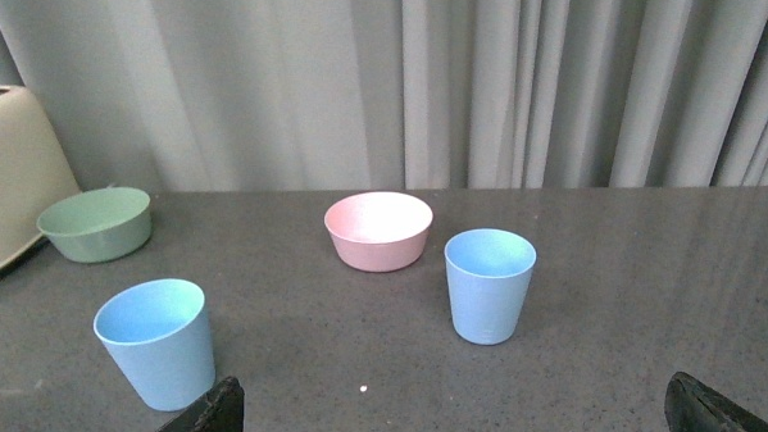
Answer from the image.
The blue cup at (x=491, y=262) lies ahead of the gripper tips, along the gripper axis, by 33.9 centimetres.
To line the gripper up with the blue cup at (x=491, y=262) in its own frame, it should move 6.5 centimetres to the right and 15.7 centimetres down.
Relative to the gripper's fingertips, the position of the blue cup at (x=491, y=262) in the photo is higher.
